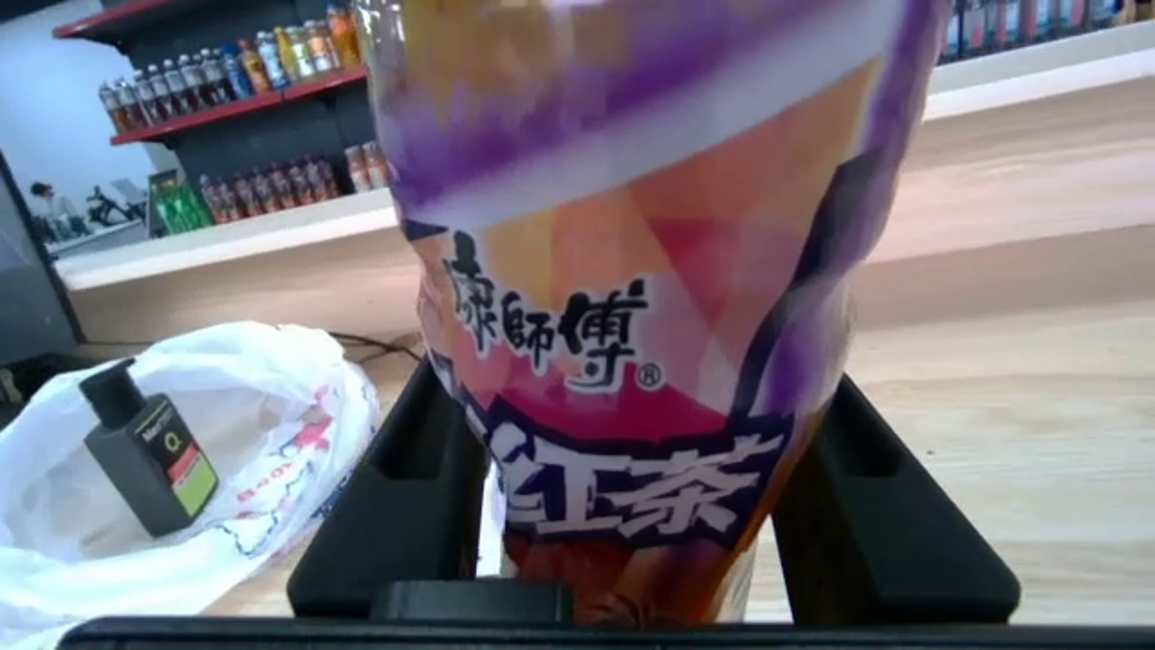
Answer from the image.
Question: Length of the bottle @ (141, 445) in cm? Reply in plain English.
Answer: That's around 13.7 cm.

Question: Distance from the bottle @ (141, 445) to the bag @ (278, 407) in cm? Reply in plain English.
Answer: Around 14.6 cm.

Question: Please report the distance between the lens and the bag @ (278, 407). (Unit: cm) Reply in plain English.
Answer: I'd say 59.4 cm.

